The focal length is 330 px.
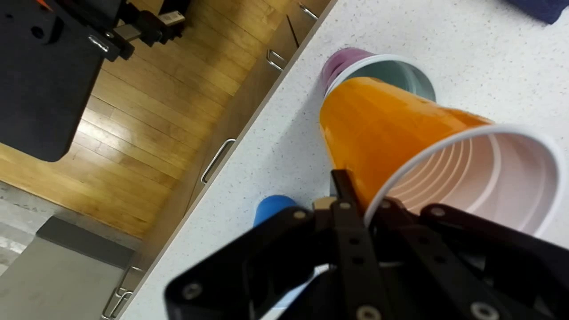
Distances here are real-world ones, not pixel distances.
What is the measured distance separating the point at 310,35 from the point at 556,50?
0.897ft

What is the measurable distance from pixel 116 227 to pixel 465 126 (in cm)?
179.1

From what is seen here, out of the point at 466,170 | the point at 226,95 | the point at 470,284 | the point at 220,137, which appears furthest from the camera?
the point at 226,95

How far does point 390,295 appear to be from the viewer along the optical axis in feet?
0.278

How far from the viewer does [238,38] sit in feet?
3.848

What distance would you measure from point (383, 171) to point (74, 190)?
1.717 metres

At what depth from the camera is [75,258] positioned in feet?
4.834

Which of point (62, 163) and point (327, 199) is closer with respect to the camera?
point (327, 199)

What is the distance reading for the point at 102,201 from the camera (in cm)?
154.3

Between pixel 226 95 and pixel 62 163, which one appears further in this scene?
pixel 62 163

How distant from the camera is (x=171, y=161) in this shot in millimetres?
1434

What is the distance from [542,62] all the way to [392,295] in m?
0.410

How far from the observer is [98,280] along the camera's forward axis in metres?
1.473

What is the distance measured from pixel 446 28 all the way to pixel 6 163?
1.750 m

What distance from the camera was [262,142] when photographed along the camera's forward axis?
0.407 meters

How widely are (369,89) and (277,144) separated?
22.4cm

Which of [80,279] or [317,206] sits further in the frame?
[80,279]

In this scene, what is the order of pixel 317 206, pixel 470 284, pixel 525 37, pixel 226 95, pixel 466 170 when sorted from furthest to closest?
pixel 226 95 → pixel 525 37 → pixel 466 170 → pixel 317 206 → pixel 470 284

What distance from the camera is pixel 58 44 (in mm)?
344

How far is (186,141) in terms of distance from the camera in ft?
4.532

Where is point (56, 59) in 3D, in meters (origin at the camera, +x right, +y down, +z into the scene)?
(-0.249, -0.108, 0.353)

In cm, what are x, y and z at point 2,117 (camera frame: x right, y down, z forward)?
(-33.5, -5.0, 38.5)

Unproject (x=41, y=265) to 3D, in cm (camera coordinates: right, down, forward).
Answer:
(-101.8, 43.6, 135.3)
